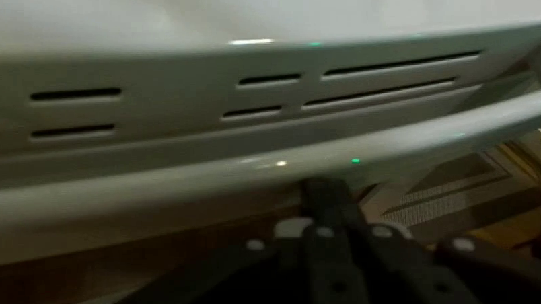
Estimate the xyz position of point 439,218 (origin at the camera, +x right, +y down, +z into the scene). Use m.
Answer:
(0.409, 0.163, 1.243)

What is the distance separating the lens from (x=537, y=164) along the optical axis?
160.4 centimetres

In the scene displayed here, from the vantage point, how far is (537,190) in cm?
148.6

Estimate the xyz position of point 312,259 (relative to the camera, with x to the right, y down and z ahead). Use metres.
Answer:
(0.009, 0.024, 0.110)

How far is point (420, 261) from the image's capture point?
113 millimetres

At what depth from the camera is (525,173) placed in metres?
1.547

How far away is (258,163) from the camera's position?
0.545 feet

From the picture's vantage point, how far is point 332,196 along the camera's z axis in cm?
15.2

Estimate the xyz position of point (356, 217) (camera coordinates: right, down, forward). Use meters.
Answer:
(0.024, 0.018, 0.140)

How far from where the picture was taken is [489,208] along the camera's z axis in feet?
4.404

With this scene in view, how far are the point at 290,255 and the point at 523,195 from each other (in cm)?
149.9

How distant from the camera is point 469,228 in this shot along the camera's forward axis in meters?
1.255

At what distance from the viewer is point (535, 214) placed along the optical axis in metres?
1.394
